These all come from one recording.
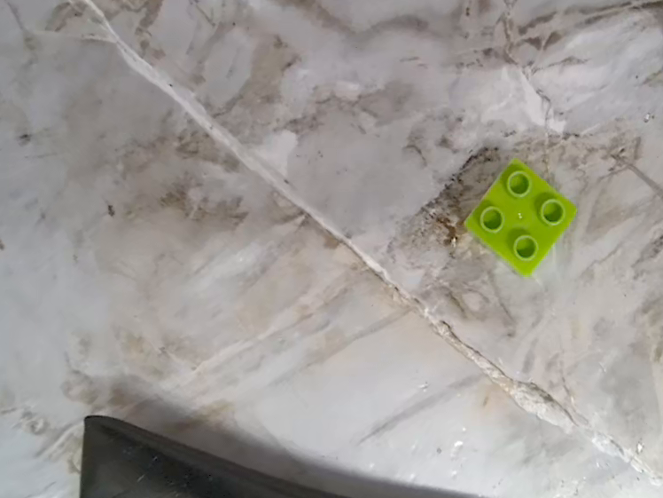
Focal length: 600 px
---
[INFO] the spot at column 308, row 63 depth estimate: 0.256 m
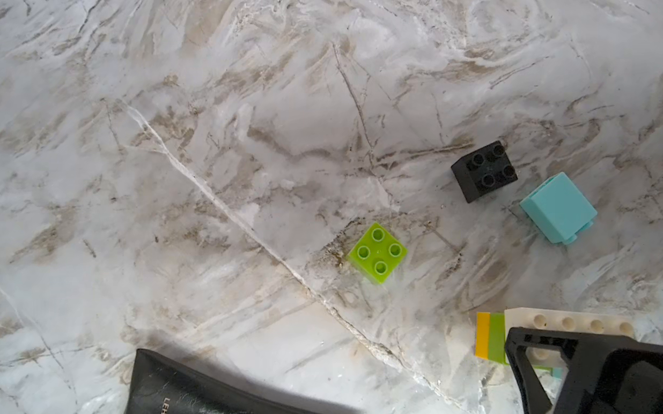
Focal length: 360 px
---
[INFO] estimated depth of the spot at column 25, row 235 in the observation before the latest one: 0.278 m
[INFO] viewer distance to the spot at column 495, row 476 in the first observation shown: 0.241 m
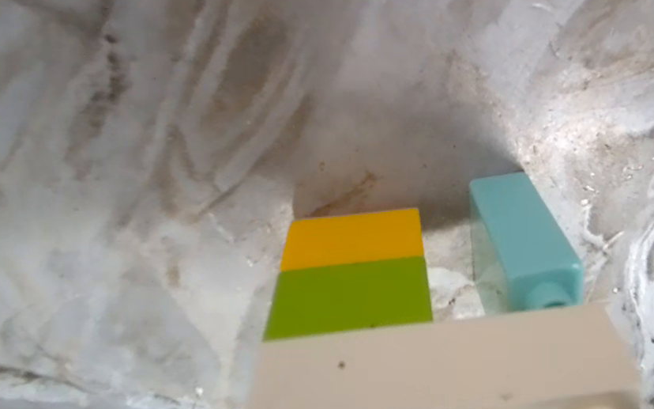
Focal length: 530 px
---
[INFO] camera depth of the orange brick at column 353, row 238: 0.123 m
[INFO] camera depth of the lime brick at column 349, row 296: 0.108 m
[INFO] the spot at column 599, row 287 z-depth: 0.146 m
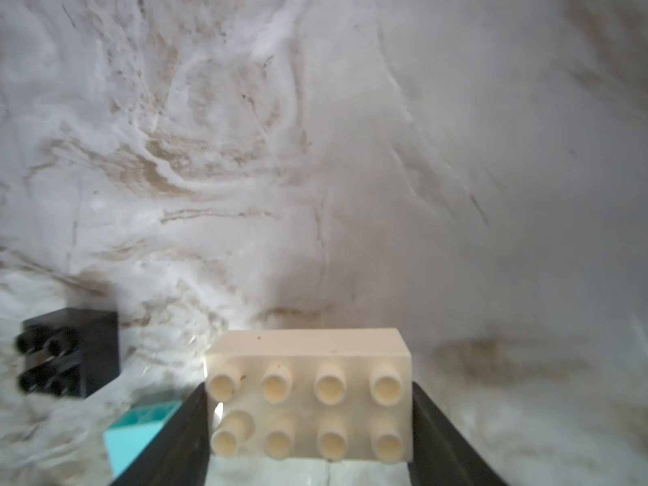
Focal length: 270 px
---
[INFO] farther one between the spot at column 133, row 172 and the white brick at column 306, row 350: the spot at column 133, row 172
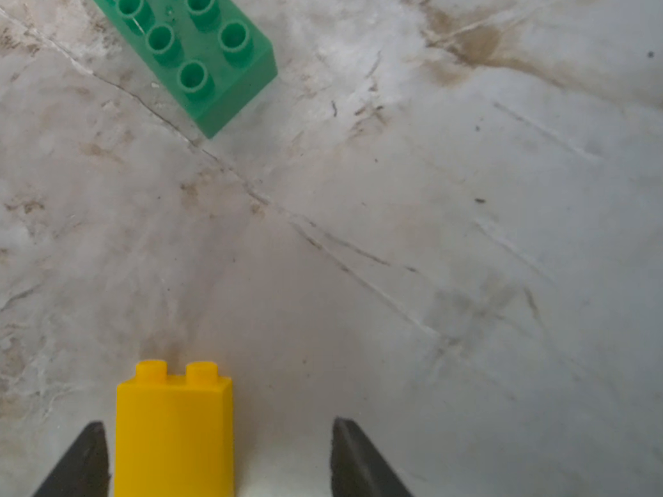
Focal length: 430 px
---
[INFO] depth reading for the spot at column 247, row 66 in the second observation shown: 0.312 m
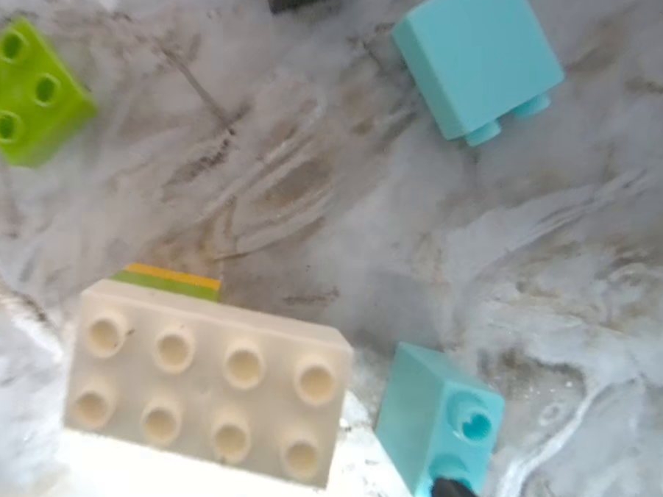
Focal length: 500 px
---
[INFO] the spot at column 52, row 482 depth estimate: 0.160 m
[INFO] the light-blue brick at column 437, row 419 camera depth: 0.144 m
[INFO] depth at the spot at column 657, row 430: 0.199 m
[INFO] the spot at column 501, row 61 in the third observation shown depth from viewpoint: 0.117 m
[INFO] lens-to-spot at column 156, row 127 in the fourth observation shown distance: 0.122 m
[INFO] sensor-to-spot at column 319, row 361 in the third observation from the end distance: 0.081 m
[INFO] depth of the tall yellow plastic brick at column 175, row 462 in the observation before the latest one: 0.117 m
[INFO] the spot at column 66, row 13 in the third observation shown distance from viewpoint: 0.119 m
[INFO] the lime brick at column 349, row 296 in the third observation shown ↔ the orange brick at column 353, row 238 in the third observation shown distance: 0.018 m
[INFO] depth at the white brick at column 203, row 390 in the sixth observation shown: 0.111 m
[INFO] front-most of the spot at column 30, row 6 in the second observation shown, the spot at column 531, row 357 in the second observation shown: the spot at column 531, row 357 in the second observation shown
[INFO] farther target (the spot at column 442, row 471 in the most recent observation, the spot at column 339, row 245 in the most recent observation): the spot at column 339, row 245 in the most recent observation
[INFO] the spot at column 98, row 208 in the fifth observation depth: 0.135 m
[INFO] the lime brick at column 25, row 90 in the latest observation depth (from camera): 0.131 m
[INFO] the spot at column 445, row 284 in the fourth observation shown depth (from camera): 0.114 m
